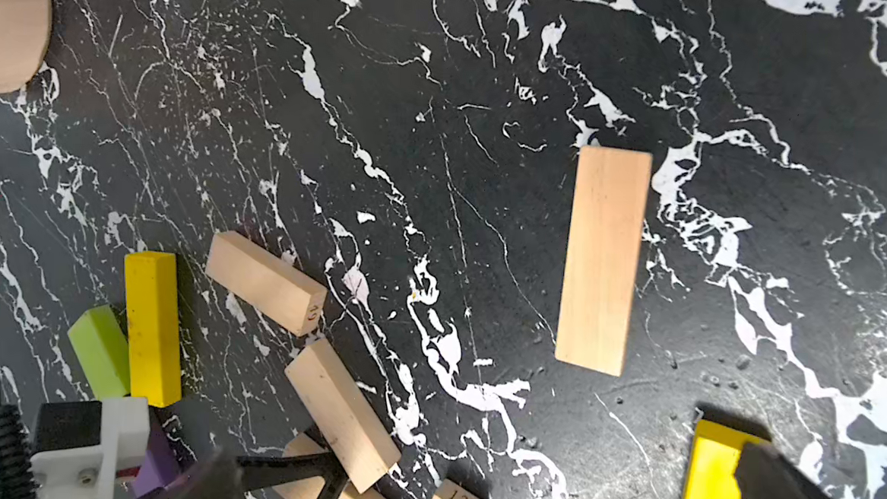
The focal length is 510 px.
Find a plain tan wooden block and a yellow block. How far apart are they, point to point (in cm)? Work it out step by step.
Plain tan wooden block: at (609, 200), depth: about 21.5 cm
Yellow block: at (148, 266), depth: about 32.0 cm
Offset across the image: about 26.9 cm
Depth offset = 32.0 - 21.5 = 10.5 cm
Total distance = sqrt(offset across the image^2 + depth offset^2) = sqrt(26.9^2 + 10.5^2) = 28.9 cm
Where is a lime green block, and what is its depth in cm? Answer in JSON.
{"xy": [98, 339], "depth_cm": 34.2}
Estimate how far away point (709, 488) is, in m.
0.207
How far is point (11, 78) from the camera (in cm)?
35.7
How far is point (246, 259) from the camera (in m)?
0.291
